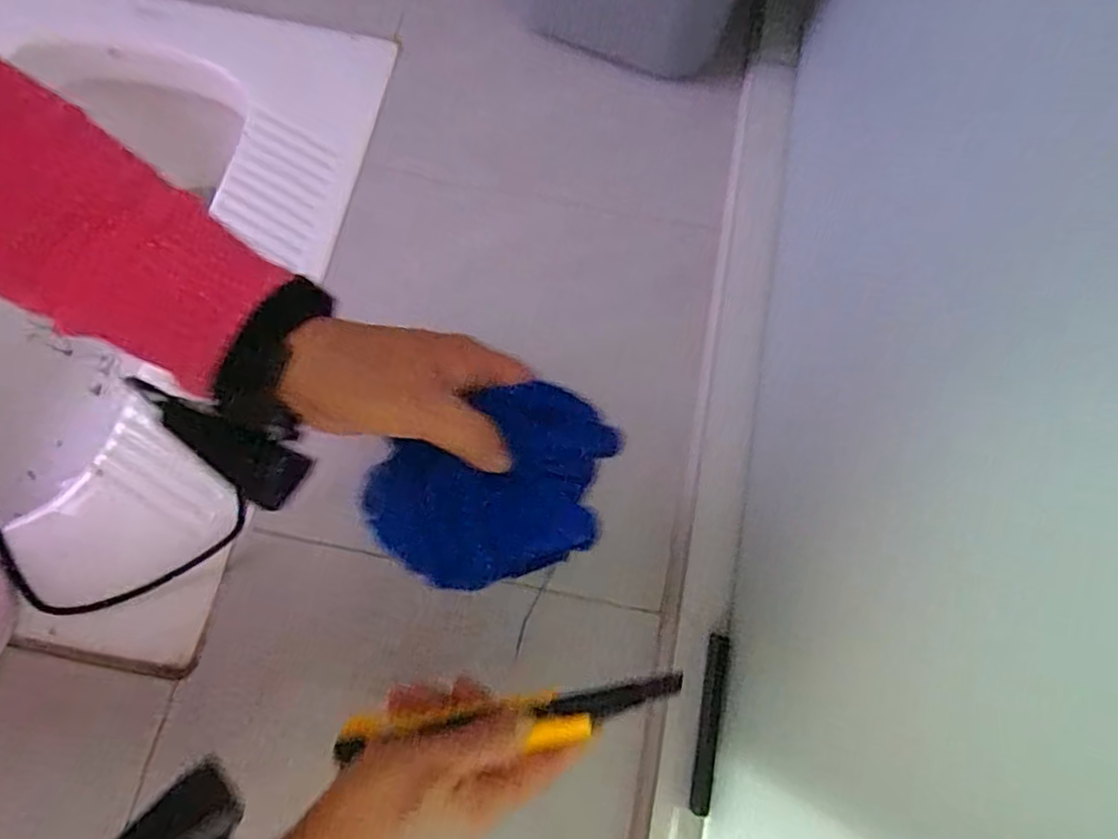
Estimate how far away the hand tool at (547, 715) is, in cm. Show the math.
Edges: (335, 741), (677, 693)
Real size across the line of sight ≈ 18.1 cm
Size in pixels = √((677 − 335)² + (741 − 693)²) = 345 px
Focal length ≈ 680 px
Depth = focal length × real size / size in pixels = 680 × 18.1 / 345 = 35.7 cm
